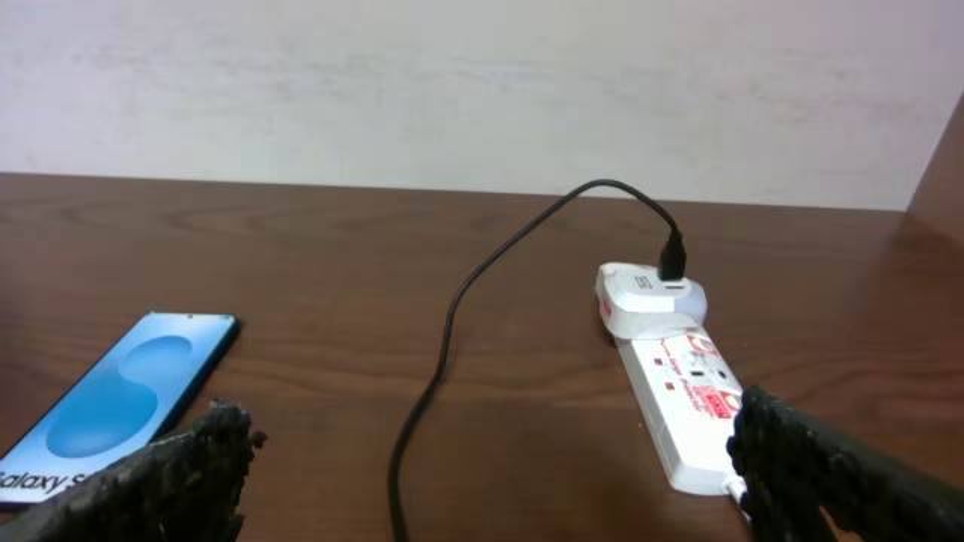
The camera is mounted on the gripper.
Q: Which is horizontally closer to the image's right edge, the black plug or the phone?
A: the black plug
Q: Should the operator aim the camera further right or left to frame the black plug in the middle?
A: right
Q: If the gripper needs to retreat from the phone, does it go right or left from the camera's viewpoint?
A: right
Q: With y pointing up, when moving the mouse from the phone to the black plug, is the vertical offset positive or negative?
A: positive
